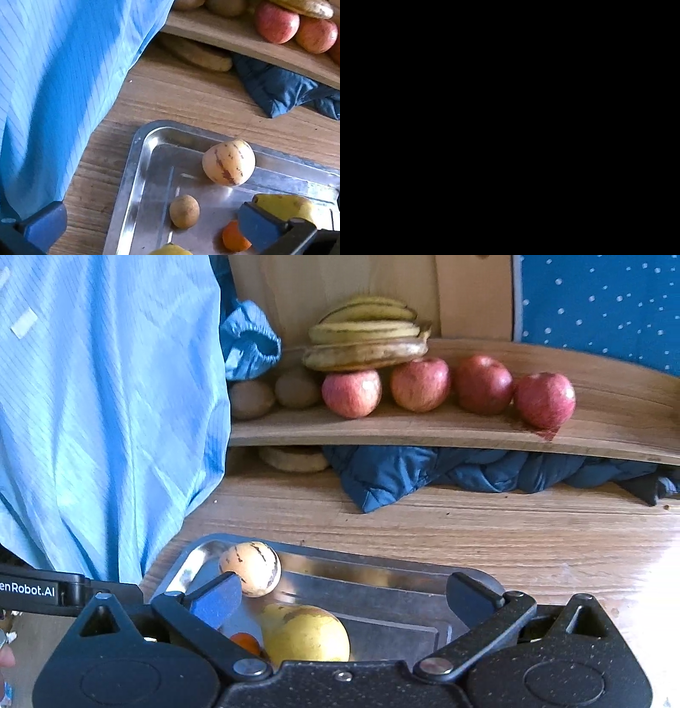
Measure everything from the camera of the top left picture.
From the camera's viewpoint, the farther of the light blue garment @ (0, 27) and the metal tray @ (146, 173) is the metal tray.
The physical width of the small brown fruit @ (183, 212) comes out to 1.0in.
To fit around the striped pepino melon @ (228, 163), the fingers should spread 1.8in.
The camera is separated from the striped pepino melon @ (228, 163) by 8.7in.
